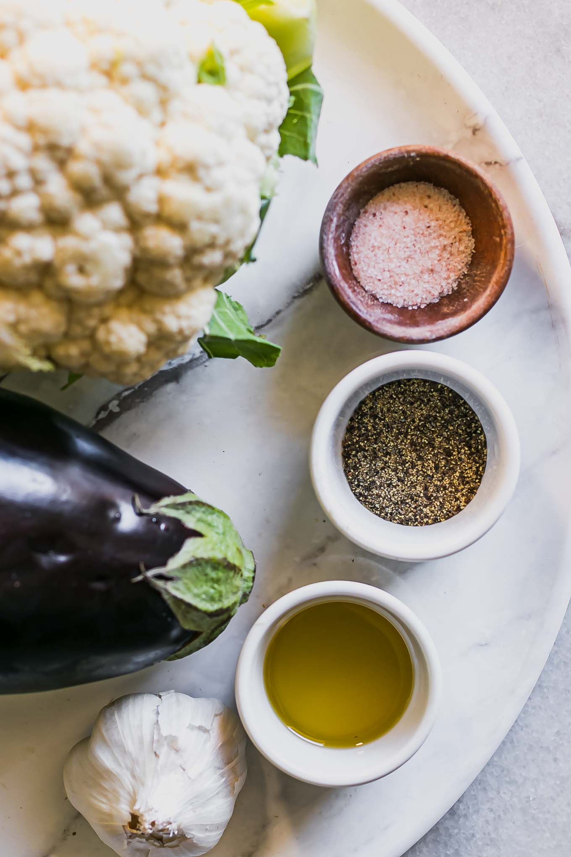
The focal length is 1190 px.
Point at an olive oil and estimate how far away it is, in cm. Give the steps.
Pixel: (339, 674)
Endpoints: (271, 642), (406, 705)
Size in the image = √((406 − 271)² + (705 − 642)²) = 149 px
Actual size ≈ 4.8 cm
Distance from the camera = focal length × actual size / size in the image = 1190 × 4.8 / 149 = 38.3 cm
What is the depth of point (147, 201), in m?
0.306
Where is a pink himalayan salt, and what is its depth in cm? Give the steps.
Pixel: (411, 244)
Endpoints: (378, 297), (446, 190)
Size in the image = √((446 − 378)² + (297 − 190)²) = 127 px
Actual size ≈ 4.1 cm
Distance from the camera = focal length × actual size / size in the image = 1190 × 4.1 / 127 = 38.4 cm
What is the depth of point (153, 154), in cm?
30.6
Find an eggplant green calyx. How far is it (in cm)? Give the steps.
Pixel: (202, 570)
Endpoints: (195, 495), (209, 642)
Size in the image = √((209 − 195)² + (642 − 495)²) = 148 px
Actual size ≈ 4.3 cm
Distance from the camera = focal length × actual size / size in the image = 1190 × 4.3 / 148 = 34.6 cm
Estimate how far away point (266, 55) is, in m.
0.320
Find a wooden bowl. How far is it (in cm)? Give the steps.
Pixel: (483, 233)
Endpoints: (380, 153), (459, 332)
Size in the image = √((459 − 380)² + (332 − 153)²) = 196 px
Actual size ≈ 6.1 cm
Distance from the camera = focal length × actual size / size in the image = 1190 × 6.1 / 196 = 37.0 cm
